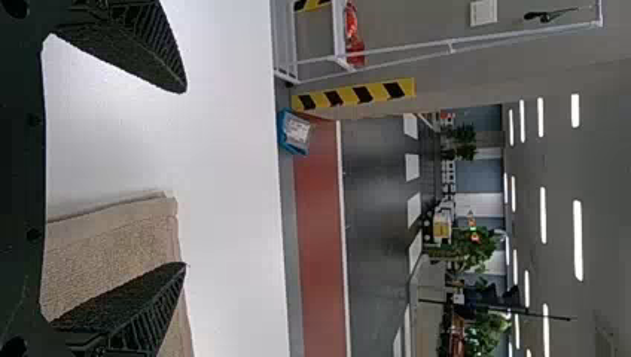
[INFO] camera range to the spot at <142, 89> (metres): 0.29
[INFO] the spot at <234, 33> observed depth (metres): 0.40
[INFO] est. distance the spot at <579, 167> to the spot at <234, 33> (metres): 6.18
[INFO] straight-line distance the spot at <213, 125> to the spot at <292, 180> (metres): 1.85
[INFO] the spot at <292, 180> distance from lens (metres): 2.22
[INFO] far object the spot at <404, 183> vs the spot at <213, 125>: spot at <404, 183>
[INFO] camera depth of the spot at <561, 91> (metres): 2.01
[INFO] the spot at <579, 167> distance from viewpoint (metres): 4.94
